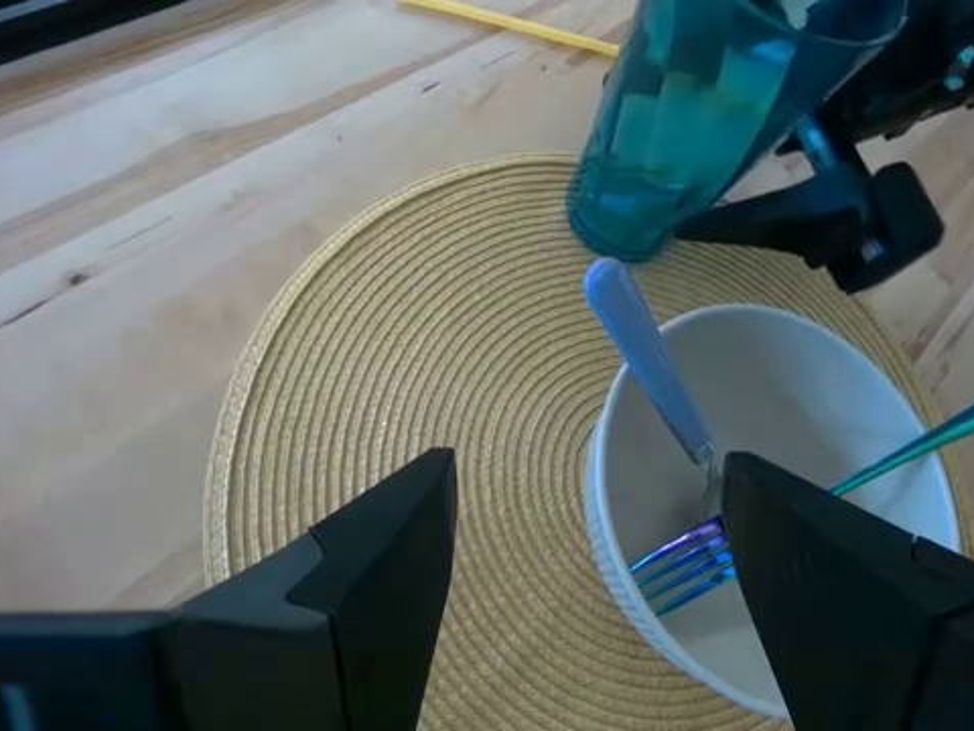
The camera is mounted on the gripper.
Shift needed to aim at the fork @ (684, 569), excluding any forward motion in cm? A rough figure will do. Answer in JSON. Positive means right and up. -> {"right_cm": 6, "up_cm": -14}
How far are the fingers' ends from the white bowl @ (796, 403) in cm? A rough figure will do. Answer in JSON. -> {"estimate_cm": 24}
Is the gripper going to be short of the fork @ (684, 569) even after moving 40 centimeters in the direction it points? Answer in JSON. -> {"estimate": false}
